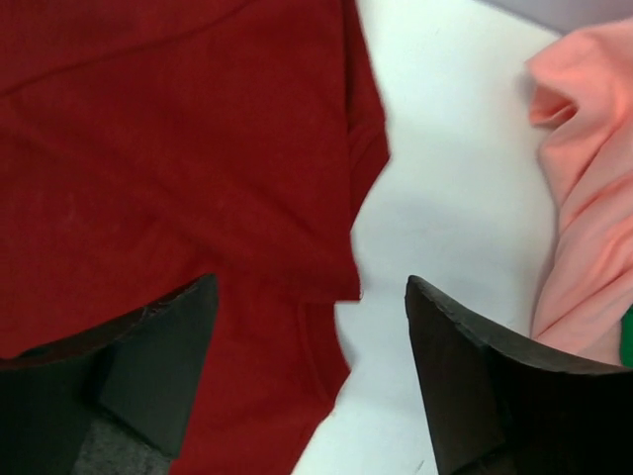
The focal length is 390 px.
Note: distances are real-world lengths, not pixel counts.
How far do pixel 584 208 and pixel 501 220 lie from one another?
46 mm

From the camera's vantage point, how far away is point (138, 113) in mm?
212

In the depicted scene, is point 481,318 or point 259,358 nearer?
point 481,318

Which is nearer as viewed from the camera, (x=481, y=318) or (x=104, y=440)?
(x=104, y=440)

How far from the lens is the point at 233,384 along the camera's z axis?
24.0 centimetres

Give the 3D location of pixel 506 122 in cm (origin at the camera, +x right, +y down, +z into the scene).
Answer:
(11.6, -7.2, 24.5)

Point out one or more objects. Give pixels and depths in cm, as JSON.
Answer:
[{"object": "red hem", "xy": [348, 289], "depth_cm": 23.2}, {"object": "pink t-shirt", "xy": [584, 198], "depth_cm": 22.7}]

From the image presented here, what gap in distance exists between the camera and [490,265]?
25.2cm

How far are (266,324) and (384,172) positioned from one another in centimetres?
11.8

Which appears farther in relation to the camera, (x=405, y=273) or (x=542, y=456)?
(x=405, y=273)

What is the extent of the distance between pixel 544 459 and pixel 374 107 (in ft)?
0.679

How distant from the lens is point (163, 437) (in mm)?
101

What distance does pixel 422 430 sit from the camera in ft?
0.846

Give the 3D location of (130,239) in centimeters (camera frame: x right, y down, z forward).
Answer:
(-11.3, 0.3, 22.5)

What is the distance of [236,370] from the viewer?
24.0 cm

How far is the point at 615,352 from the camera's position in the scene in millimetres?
256

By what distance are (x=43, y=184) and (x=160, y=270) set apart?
81 millimetres

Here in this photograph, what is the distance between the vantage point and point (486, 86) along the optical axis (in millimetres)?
243
